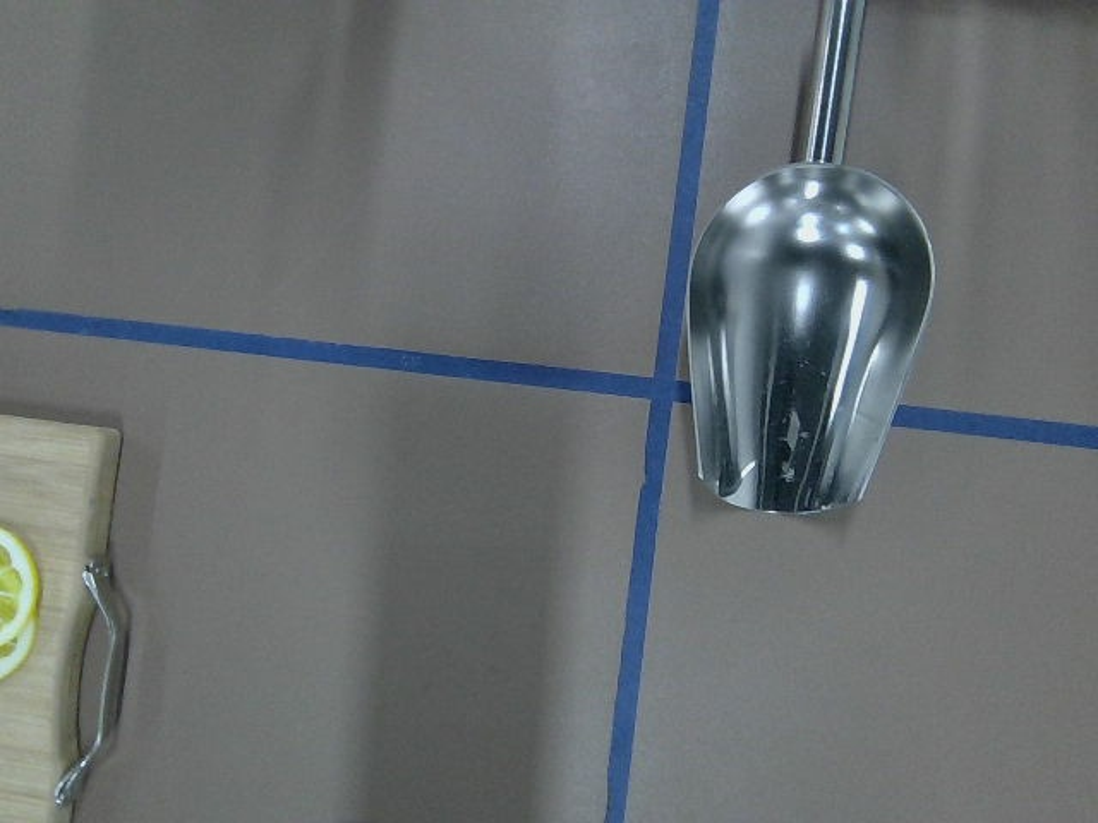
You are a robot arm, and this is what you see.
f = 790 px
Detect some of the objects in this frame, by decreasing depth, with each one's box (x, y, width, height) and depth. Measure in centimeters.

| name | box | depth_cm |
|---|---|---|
| wooden cutting board | [0, 415, 120, 408] | 37.7 |
| yellow lemon slice | [0, 526, 39, 120] | 37.0 |
| yellow lemon slice | [0, 617, 38, 64] | 36.9 |
| metal scoop | [688, 0, 245, 513] | 32.6 |

